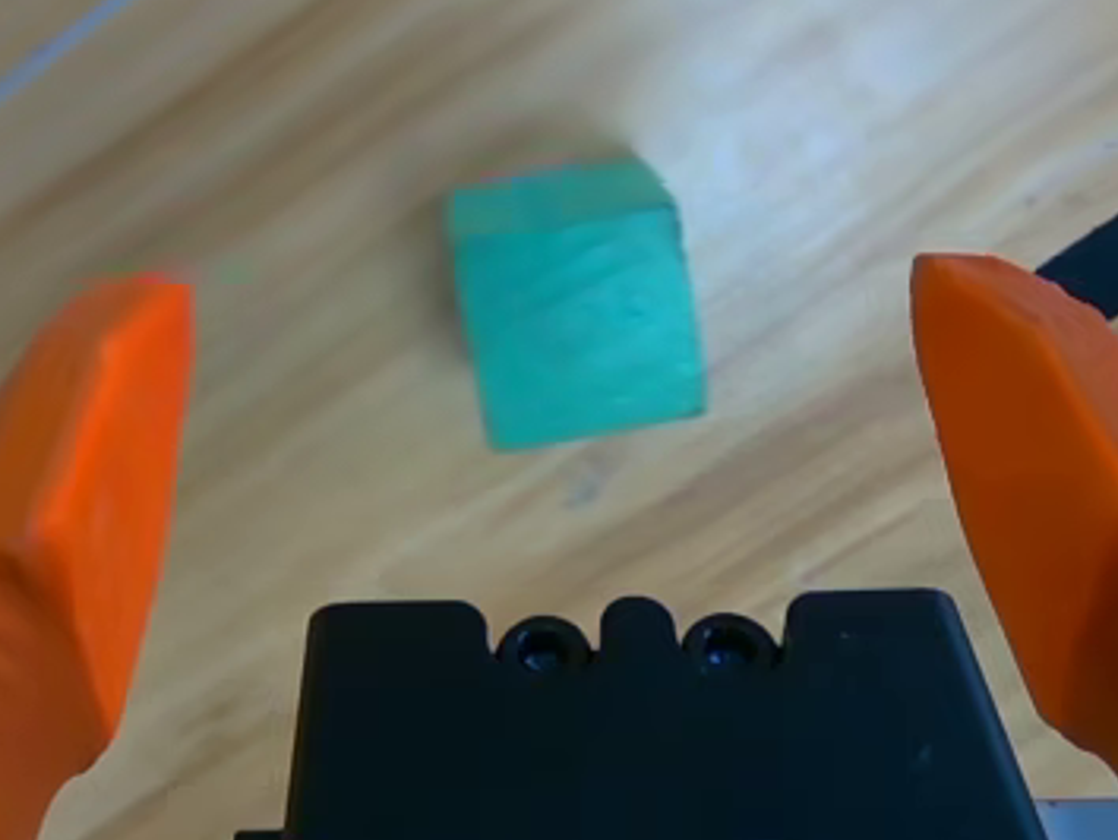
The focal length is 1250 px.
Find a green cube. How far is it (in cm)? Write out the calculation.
Pixel: (570, 304)
Endpoints: (550, 172), (603, 435)
Span in pixels = sqrt((603 - 550)^2 + (435 - 172)^2) = 268 px
Actual span: about 5.1 cm
Depth = focal length * actual span / span in pixels = 1250 * 5.1 / 268 = 23.8 cm
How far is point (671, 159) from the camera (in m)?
0.251
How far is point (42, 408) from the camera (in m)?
0.106
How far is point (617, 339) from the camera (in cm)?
21.8
